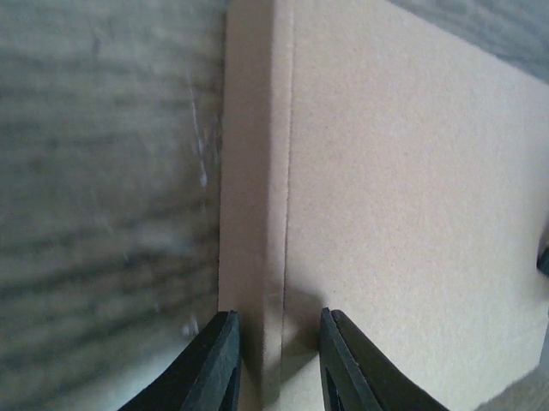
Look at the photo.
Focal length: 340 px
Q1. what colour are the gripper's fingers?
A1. black

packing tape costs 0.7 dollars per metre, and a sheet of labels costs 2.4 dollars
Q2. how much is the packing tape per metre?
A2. the packing tape is 0.7 dollars per metre.

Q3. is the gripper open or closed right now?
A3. it's open

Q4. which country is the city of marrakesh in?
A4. morocco

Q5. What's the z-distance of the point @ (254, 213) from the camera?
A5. approximately 8.8 cm

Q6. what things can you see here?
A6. a plain cardboard-looking box or panel, a streaky grey surface, two dark gripper fingers and a bit of something dark at the right edge.

